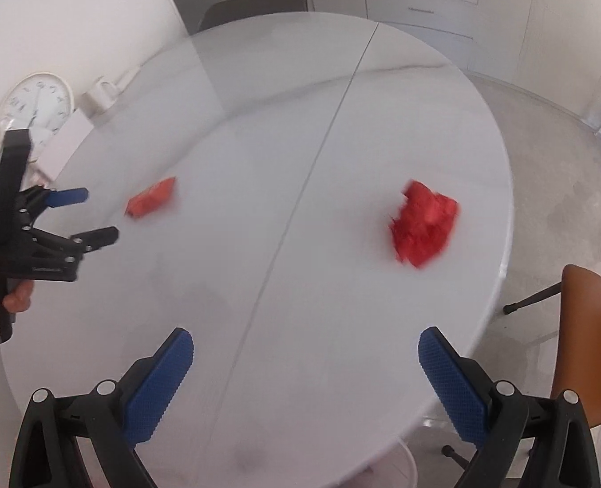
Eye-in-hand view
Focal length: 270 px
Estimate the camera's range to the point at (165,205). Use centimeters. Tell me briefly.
Around 33.1 cm.
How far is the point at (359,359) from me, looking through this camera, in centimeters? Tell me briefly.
20.8 cm or so.
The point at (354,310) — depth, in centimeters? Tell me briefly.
The point at (354,310) sits about 22.8 cm away.
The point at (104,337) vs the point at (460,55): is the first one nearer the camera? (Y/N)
Y
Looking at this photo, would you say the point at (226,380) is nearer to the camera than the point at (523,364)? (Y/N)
Y
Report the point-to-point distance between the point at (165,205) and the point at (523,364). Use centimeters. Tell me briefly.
Just about 123.1 cm.
